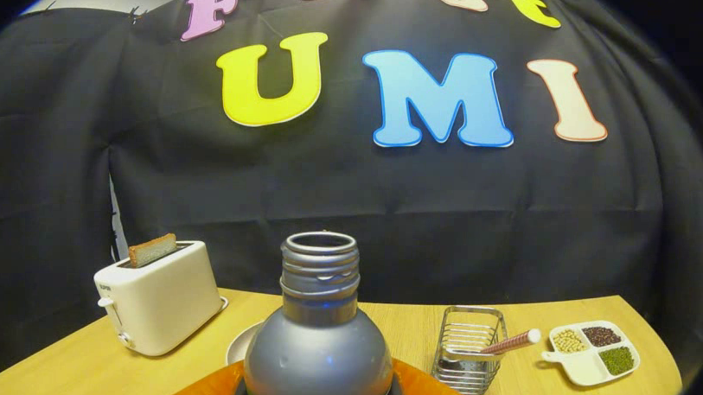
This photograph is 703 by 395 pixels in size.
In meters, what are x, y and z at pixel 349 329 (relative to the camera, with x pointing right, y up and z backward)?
(0.000, -0.054, -0.092)

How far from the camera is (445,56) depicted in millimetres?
577

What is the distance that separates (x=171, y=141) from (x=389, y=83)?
62.2 centimetres

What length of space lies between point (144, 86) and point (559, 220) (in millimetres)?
1294

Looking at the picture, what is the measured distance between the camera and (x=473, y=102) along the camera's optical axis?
22.51 inches

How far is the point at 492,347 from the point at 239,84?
0.803 metres

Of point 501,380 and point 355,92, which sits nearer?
point 501,380

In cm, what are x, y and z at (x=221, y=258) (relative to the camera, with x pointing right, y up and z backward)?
(-34.9, -17.8, -69.0)

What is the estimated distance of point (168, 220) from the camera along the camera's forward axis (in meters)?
0.723

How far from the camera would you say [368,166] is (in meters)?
0.616

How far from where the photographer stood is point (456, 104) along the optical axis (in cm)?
57.9

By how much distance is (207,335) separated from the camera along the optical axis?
35.4 cm

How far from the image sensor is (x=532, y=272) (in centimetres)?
55.3

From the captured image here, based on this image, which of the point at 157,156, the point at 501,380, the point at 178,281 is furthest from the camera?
the point at 157,156

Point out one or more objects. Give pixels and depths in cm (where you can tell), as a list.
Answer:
- toaster (160, 299): 33.0 cm
- bottle (317, 377): 7.7 cm
- wire basket (470, 351)
- wooden table (92, 367)
- divided dish (592, 351)

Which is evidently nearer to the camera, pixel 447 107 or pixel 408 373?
pixel 408 373

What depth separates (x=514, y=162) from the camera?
1.835ft

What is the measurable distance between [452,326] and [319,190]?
0.423m
